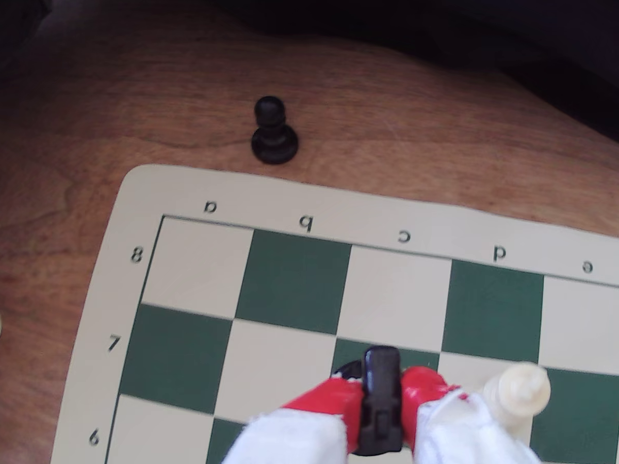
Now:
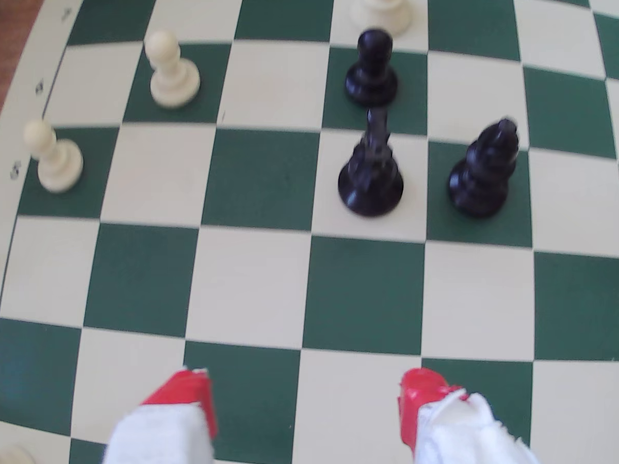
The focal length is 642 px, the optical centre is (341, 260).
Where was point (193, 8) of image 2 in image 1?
[271, 378]
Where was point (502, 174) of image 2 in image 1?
out of view
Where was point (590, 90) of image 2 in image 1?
out of view
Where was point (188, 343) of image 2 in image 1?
out of view
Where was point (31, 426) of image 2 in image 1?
out of view
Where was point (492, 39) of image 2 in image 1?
[595, 442]
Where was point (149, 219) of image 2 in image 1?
out of view
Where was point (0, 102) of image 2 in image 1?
[45, 440]
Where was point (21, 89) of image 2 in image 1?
[69, 434]
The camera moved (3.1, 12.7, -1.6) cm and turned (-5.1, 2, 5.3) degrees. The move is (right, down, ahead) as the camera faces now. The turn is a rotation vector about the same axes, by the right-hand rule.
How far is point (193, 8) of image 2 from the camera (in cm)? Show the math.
In image 1: (271, 378)
Lens distortion: too large to triangulate
Estimated depth ≈ 23.5 cm
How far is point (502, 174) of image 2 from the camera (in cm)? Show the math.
In image 1: out of view, so can't triangulate
Estimated depth ≈ 18.7 cm
